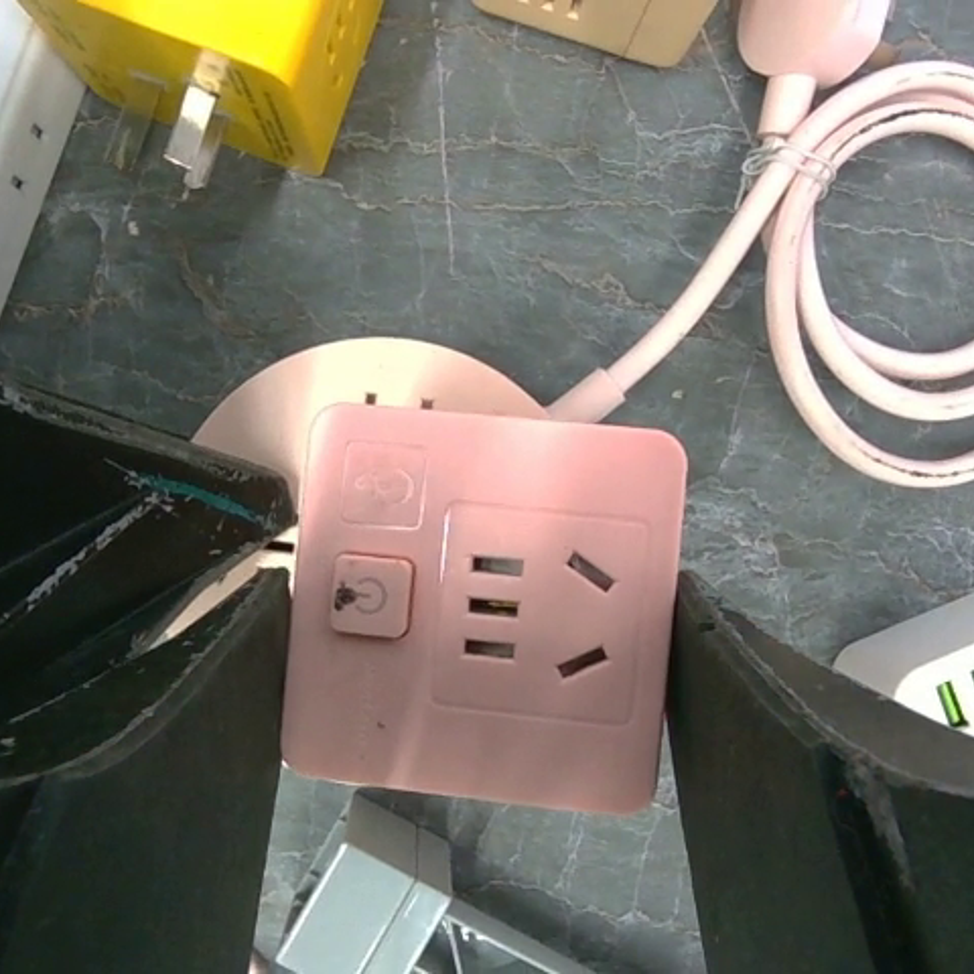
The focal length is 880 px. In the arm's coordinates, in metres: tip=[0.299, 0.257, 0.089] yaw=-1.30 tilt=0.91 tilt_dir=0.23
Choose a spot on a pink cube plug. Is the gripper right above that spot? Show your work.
Pink cube plug: at (483, 632)
Spot straight below the gripper: (477, 588)
Error right in the picture: about 0.001 m
Error up in the picture: about -0.004 m
Picture right, in the arm's axes = (cos(yaw), sin(yaw)) = (cos(-1.30), sin(-1.30)) = (0.267, -0.964)
Picture up, in the arm's axes = (-sin(yaw), cos(yaw)) = (0.964, 0.267)
Move = error right * picture right + error up * picture up = 0.001 * (0.267, -0.964) + (-0.004) * (0.964, 0.267) = (-0.004, -0.002) m
Target = tip + move = (0.299, 0.257) + (-0.004, -0.002) = (0.295, 0.255) m
Distance to move = sqrt((-0.004)^2 + (-0.002)^2) = 0.004 m
Lined up (within 0.02 m)? 0.004 < 0.02, so yes
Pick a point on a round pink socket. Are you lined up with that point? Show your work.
Round pink socket: at (384, 374)
Spot straight below the gripper: (477, 588)
Error right in the picture: about -0.018 m
Error up in the picture: about 0.043 m
Picture right, in the arm's axes = (cos(yaw), sin(yaw)) = (cos(-1.30), sin(-1.30)) = (0.267, -0.964)
Picture up, in the arm's axes = (-sin(yaw), cos(yaw)) = (0.964, 0.267)
Move = error right * picture right + error up * picture up = -0.018 * (0.267, -0.964) + 0.043 * (0.964, 0.267) = (0.037, 0.029) m
Target = tip + move = (0.299, 0.257) + (0.037, 0.029) = (0.336, 0.286) m
Distance to move = sqrt(0.037^2 + 0.029^2) = 0.047 m
Lined up (within 0.02 m)? 0.047 >= 0.02, so no
